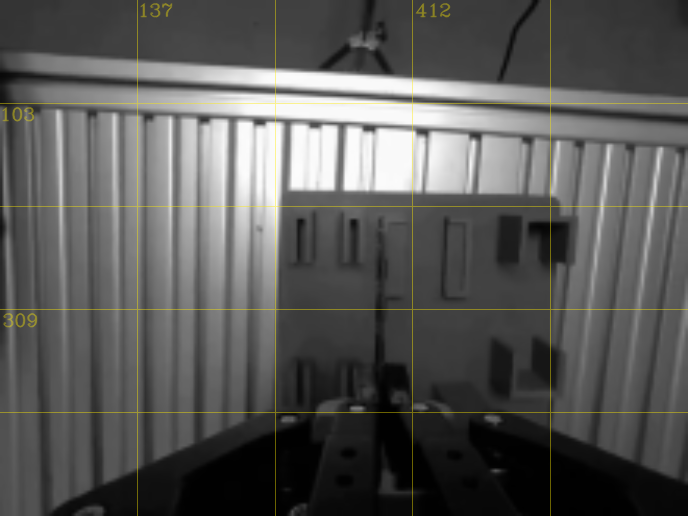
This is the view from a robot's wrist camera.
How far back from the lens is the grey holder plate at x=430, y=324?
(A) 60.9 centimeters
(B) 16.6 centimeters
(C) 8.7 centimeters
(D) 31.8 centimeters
(D) 31.8 centimeters
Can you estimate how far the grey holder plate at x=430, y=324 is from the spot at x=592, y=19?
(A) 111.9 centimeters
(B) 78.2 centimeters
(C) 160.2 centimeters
(A) 111.9 centimeters
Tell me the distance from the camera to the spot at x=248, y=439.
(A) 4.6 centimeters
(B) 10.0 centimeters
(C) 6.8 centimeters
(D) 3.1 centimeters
(B) 10.0 centimeters
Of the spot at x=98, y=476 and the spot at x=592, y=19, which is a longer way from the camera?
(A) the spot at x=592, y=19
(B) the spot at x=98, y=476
(A) the spot at x=592, y=19
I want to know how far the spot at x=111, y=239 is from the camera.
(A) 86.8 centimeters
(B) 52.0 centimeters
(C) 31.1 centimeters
(C) 31.1 centimeters
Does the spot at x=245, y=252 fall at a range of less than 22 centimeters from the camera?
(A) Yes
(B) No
(B) No
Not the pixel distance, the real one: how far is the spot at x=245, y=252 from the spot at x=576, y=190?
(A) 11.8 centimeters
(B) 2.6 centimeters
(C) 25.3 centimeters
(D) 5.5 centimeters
(C) 25.3 centimeters
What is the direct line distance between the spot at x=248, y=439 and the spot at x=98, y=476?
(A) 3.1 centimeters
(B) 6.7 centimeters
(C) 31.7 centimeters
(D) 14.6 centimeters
(C) 31.7 centimeters
